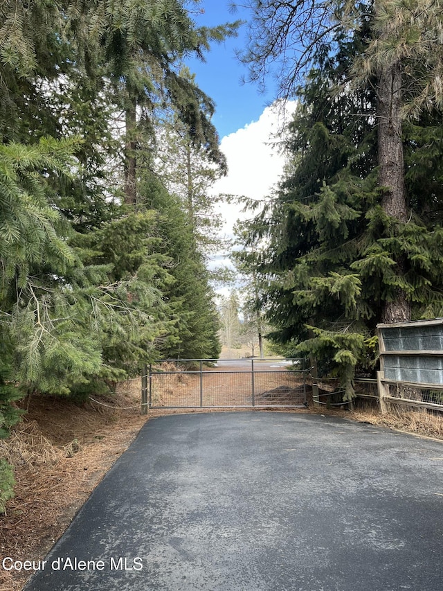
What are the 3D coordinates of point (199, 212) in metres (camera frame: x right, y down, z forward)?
(-1.13, -4.17, 17.58)

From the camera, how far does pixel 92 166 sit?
6.00 m

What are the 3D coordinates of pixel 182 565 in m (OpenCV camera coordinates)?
(-0.24, 1.69, 2.19)

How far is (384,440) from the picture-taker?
5.03 metres

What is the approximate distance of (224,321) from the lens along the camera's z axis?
40844 mm

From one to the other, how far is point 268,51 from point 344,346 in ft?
18.8

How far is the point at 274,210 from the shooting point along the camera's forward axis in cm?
823

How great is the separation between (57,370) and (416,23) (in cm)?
592

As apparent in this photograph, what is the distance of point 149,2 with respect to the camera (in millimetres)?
2633

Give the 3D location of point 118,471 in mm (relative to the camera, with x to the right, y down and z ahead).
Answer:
(-1200, 2039, 4062)

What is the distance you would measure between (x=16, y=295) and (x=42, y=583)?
1.89m

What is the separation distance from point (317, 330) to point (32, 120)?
5.42 m

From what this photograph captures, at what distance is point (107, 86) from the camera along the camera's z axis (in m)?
4.58

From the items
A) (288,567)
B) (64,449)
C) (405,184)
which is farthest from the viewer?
(405,184)

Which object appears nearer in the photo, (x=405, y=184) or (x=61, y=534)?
(x=61, y=534)

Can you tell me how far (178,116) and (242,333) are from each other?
25.7 m

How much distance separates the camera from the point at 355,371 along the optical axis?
744cm

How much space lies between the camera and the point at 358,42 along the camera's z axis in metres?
7.72

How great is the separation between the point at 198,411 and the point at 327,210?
5345 mm

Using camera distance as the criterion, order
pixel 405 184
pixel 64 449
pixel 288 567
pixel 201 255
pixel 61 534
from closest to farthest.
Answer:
pixel 288 567 → pixel 61 534 → pixel 64 449 → pixel 405 184 → pixel 201 255

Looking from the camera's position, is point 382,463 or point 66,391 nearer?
point 66,391

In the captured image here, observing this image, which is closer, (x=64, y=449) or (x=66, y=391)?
(x=66, y=391)

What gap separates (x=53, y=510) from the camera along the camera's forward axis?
3.05 meters
